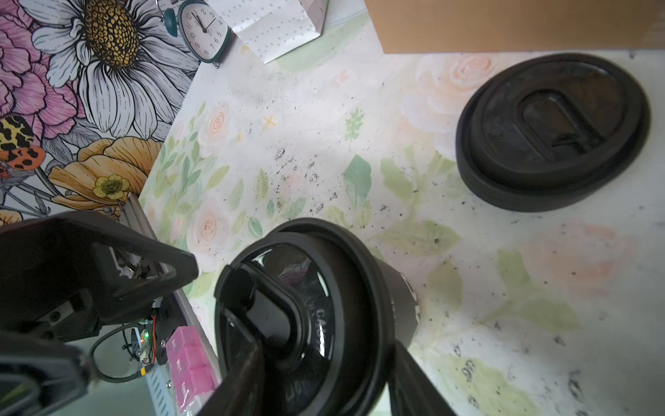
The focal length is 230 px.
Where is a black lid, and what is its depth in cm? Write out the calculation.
Pixel: (552, 126)
Endpoints: (508, 68), (591, 192)
Size in the image = √((591 − 508)² + (192 − 68)²) = 149 px
Physical size ≈ 8.3 cm
Distance from the camera = focal length × physical size ÷ size in the image = 230 × 8.3 ÷ 149 = 12.8 cm
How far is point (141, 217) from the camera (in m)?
0.492
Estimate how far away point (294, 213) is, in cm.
27.1
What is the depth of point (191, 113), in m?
0.477
